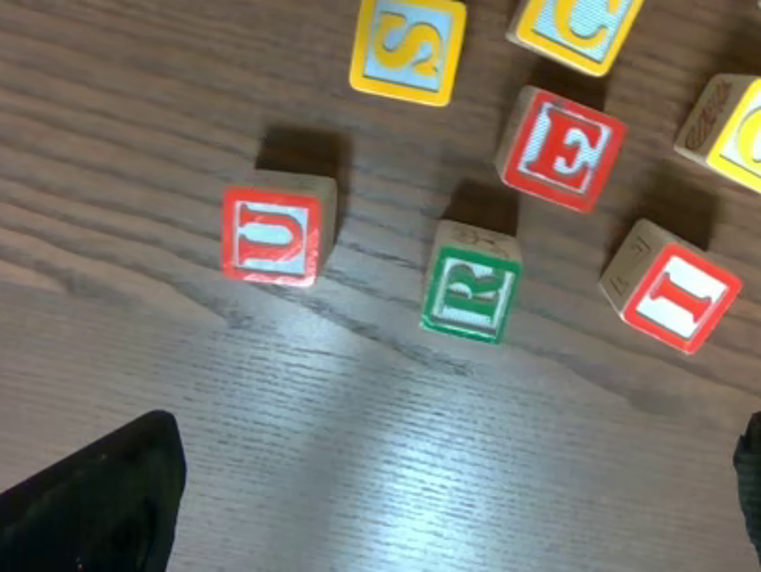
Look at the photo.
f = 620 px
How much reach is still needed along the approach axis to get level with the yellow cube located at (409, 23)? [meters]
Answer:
The yellow cube located at (409, 23) is 0.112 meters ahead.
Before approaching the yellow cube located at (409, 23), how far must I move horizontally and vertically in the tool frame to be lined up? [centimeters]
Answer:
The sideways and vertical offset from the gripper's axis to the yellow cube located at (409, 23) is 1.2 centimeters to the left and 4.8 centimeters up.
